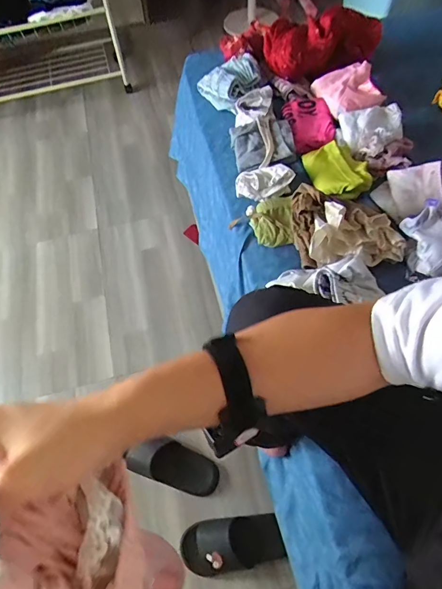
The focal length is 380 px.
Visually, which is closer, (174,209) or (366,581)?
(366,581)

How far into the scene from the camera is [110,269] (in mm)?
1315

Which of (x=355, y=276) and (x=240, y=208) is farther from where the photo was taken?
(x=240, y=208)

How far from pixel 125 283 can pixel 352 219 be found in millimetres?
819

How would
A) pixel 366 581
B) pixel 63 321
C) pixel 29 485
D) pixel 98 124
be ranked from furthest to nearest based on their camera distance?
pixel 98 124
pixel 63 321
pixel 366 581
pixel 29 485

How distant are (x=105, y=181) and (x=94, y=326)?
643mm

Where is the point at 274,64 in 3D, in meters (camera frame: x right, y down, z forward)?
(0.136, -0.584, 0.966)

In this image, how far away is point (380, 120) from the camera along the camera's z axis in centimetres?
84.8

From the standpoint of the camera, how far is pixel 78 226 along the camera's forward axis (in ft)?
4.627

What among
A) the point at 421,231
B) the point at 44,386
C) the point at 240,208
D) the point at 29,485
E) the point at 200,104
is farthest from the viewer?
the point at 44,386

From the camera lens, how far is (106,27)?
63.49 inches

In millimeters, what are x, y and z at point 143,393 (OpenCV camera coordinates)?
(-51, 66, 251)

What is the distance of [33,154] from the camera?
65.49 inches

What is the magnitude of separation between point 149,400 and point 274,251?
0.545m

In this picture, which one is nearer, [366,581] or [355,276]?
[366,581]

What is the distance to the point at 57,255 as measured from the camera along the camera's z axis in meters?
1.366

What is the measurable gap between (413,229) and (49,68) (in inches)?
72.69

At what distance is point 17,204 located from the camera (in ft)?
4.864

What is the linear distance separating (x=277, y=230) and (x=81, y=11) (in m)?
1.444

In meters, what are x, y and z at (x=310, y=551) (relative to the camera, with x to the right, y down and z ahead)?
(0.153, 0.441, 0.653)

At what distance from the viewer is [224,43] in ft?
3.458

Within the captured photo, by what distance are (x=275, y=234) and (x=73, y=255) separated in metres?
0.882

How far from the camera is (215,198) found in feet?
3.028
